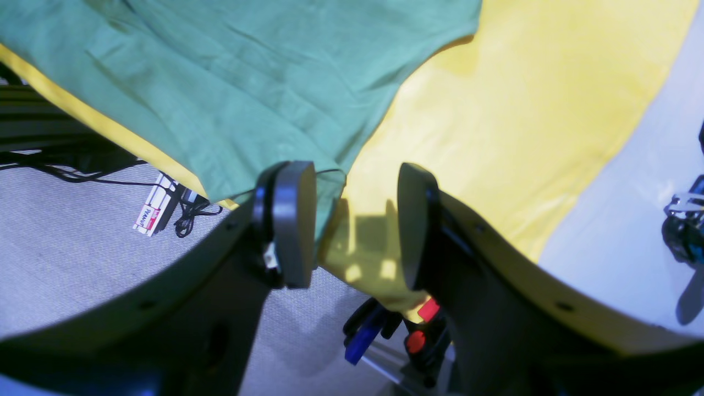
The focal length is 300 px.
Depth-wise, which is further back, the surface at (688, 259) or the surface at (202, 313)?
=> surface at (688, 259)
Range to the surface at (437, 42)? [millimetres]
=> 246
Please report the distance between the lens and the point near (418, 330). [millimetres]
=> 265
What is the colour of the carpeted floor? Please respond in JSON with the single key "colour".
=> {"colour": "grey"}
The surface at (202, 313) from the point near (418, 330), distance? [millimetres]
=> 239
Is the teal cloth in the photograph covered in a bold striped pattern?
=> No, the teal cloth is plain rather than boldly striped.
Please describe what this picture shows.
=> The picture shows two dark gripper fingers above a table edge draped with teal and yellow fabric, with a grey carpeted floor, some cables and other equipment visible around it.
